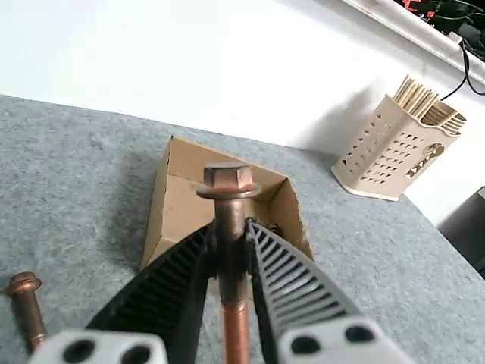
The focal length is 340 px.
Question: Would the point at 110,155 be farther from the viewpoint than the beige slotted holder at 394,148? (Y/N)
Answer: N.

Question: Would the copper bolt at 226,183 be farther from the viewpoint than the point at 281,193? (Y/N)
Answer: N.

Question: Would the point at 440,57 be farther from the viewpoint than the point at 391,295? (Y/N)
Answer: Y.

Question: Would the point at 444,85 be farther from the viewpoint than the point at 218,50? (Y/N)
Answer: Y.

Question: Let me know the depth of the point at 442,41.
Answer: 0.540 m.

Question: In the actual world, the beige slotted holder at 394,148 is how far from the point at 444,85?
Answer: 0.237 m.

Question: Q: distance between the copper bolt at 226,183 and the point at 440,57?
Answer: 0.602 m.

